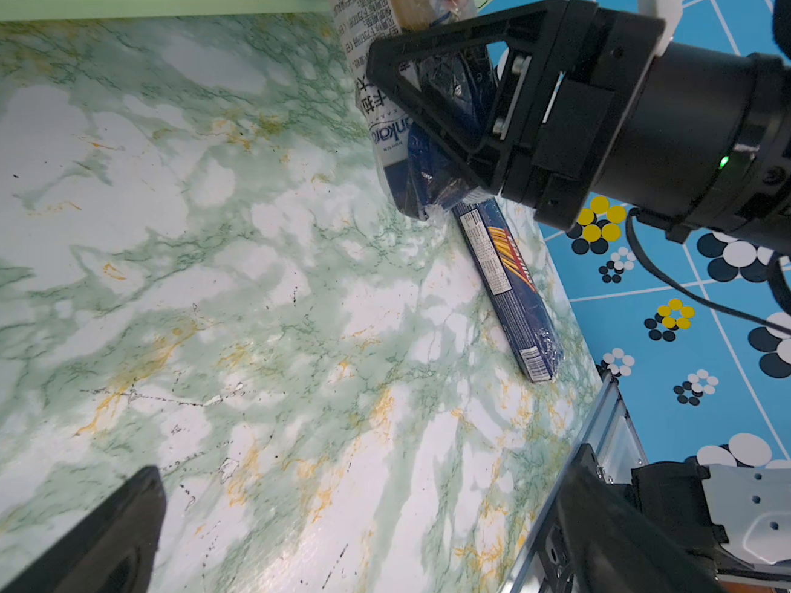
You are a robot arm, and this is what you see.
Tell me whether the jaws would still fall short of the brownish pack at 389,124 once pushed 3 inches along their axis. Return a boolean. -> True
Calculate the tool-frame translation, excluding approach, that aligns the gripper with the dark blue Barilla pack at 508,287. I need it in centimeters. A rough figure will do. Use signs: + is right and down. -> [+18, +16]
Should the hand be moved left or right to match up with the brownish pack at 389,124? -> right
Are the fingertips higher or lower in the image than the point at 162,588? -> Higher
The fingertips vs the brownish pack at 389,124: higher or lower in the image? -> Lower
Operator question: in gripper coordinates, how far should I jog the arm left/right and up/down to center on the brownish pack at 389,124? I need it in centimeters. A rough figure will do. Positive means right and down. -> [+2, -5]
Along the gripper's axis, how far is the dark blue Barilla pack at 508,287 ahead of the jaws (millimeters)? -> 349
